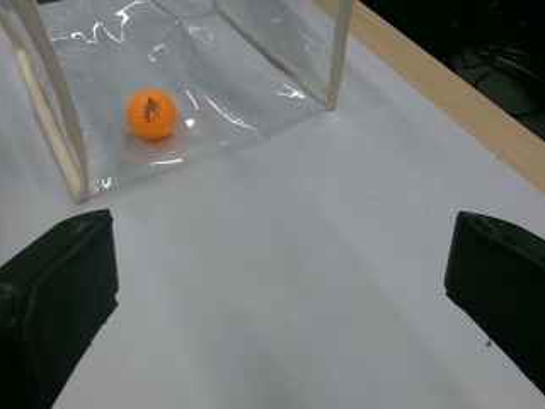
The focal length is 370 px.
Input: closer one? point (385,387) / point (353,116)
Output: Point (385,387).
Input: Which one's nearer, point (143,174) or point (406,99)?
Output: Point (143,174).
Input: Tell me how much more distant point (210,26) is than point (263,377). (in millimetres)
Output: 194 millimeters.
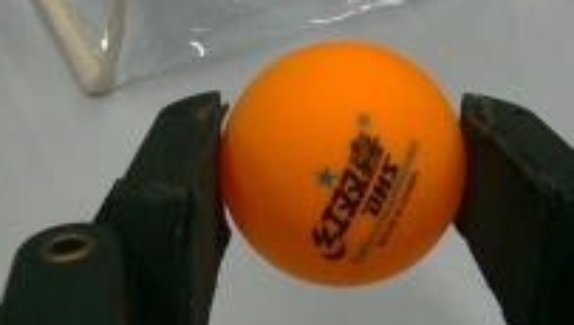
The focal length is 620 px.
Input: closer one? point (527,320) / point (448,49)
Output: Point (527,320).
Input: Which one's nearer, point (196,111) or point (278,300)?
Output: Point (196,111).
